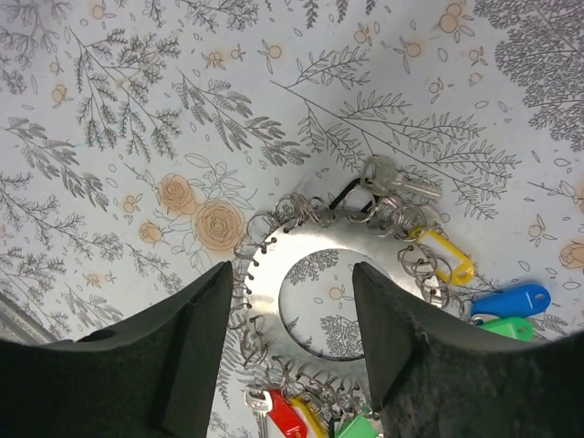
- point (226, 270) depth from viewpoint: 13.5 centimeters
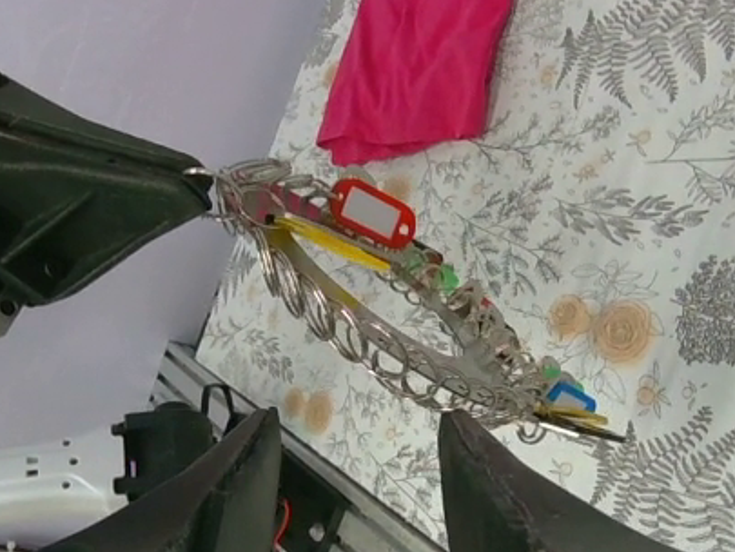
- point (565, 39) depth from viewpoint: 53.5 centimeters
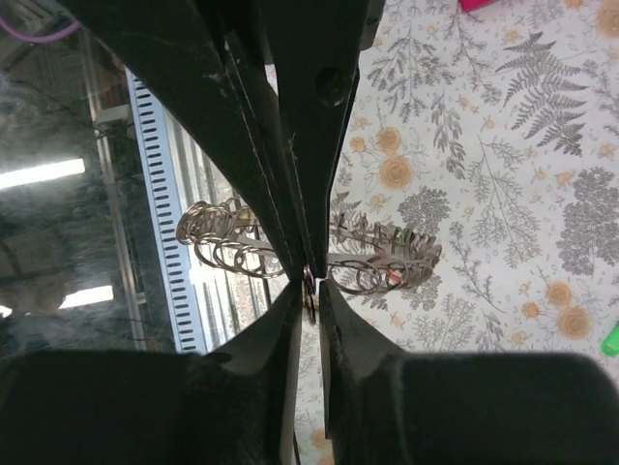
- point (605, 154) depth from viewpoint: 45.1 centimeters
